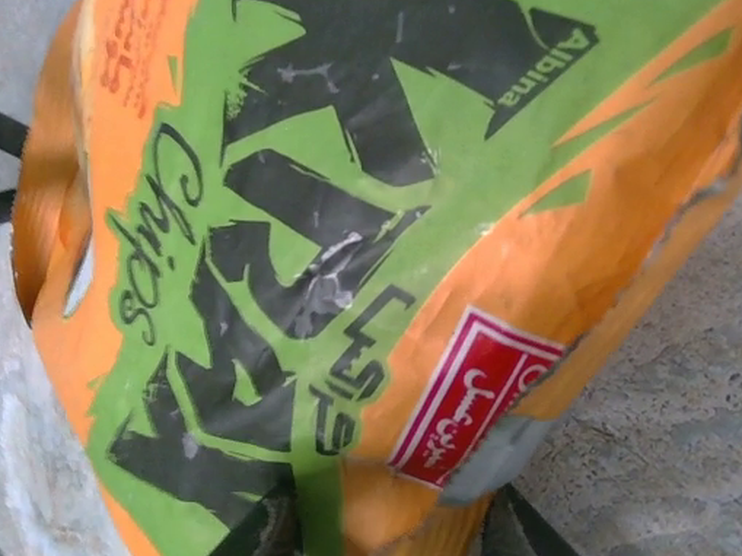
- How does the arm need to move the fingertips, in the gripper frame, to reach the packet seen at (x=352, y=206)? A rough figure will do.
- The fingertips need to go 1 centimetre to the left, 5 centimetres up and 1 centimetre forward.
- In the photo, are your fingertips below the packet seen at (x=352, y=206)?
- Yes.
